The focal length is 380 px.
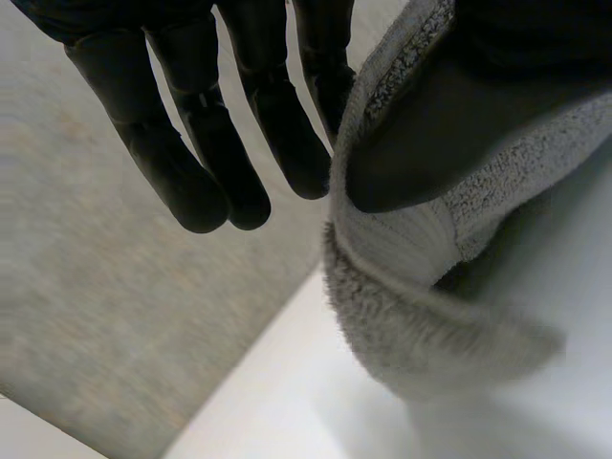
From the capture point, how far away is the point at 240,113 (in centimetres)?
58.1

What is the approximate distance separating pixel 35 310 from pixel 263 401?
33.3cm

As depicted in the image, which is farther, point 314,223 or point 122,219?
point 314,223

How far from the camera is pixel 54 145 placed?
50.2 centimetres

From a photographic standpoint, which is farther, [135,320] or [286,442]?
[135,320]

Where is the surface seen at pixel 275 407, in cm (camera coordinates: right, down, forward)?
(-3.5, 19.9, 42.4)

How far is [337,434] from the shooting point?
318mm

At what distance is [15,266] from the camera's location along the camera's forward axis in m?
0.49

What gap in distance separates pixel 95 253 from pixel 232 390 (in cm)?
27.6

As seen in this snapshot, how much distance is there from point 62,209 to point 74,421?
0.976ft

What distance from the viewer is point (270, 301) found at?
60.6 centimetres

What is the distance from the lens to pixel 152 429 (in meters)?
0.56

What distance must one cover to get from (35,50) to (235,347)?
19.64 inches

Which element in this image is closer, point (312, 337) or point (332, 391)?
point (332, 391)

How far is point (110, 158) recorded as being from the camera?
0.53 m

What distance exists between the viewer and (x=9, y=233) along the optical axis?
489mm

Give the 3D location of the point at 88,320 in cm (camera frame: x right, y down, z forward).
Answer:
(-30.7, 12.4, 52.4)
